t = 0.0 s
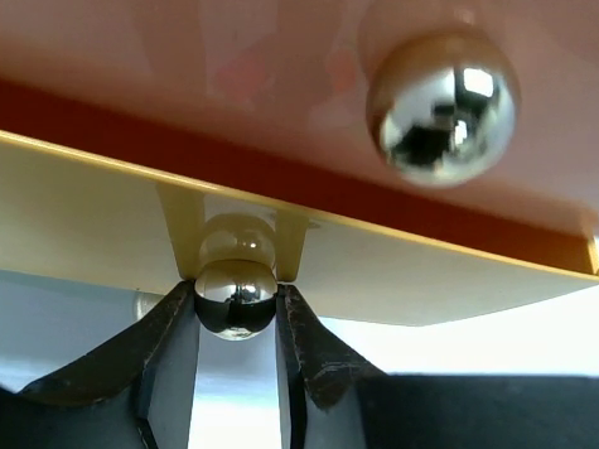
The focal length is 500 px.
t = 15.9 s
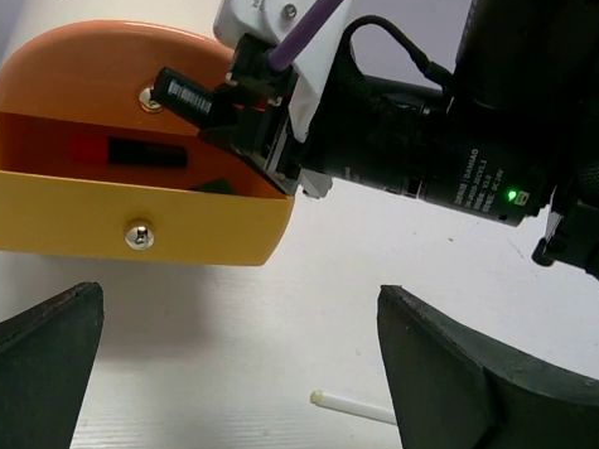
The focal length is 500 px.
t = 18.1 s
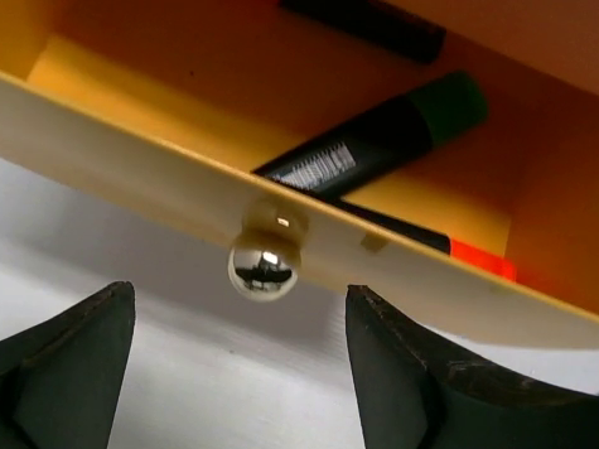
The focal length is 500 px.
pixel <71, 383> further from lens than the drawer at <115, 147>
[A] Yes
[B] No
[B] No
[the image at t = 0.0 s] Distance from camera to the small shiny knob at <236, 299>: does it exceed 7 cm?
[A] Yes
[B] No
[A] Yes
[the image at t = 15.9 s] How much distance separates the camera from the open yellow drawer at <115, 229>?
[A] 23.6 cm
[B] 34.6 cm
[B] 34.6 cm
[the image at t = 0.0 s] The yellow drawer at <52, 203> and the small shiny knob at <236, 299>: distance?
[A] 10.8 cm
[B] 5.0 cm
[B] 5.0 cm
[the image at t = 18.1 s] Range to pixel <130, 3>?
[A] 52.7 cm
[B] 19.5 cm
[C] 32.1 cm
[B] 19.5 cm
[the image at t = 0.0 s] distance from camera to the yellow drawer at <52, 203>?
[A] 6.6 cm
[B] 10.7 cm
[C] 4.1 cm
[B] 10.7 cm
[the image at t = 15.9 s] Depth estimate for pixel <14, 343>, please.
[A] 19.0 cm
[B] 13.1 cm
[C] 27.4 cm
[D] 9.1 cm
[D] 9.1 cm
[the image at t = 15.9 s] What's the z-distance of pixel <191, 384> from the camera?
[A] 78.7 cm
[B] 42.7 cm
[B] 42.7 cm
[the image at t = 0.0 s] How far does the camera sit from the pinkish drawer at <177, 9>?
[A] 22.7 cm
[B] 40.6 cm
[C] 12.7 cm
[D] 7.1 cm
[D] 7.1 cm
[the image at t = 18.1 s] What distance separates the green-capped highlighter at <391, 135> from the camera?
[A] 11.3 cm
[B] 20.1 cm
[B] 20.1 cm
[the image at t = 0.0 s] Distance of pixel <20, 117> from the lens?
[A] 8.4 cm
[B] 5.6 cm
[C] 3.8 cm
[A] 8.4 cm
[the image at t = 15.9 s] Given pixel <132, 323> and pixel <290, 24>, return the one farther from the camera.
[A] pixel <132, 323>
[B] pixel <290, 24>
[A] pixel <132, 323>
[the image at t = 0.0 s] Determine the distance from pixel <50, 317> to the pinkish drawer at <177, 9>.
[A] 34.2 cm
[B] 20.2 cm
[B] 20.2 cm
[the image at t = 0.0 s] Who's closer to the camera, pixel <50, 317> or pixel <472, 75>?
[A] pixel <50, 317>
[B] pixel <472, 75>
[B] pixel <472, 75>
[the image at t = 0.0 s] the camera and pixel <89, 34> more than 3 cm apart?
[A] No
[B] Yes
[B] Yes
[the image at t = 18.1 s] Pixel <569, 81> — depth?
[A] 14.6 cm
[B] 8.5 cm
[A] 14.6 cm
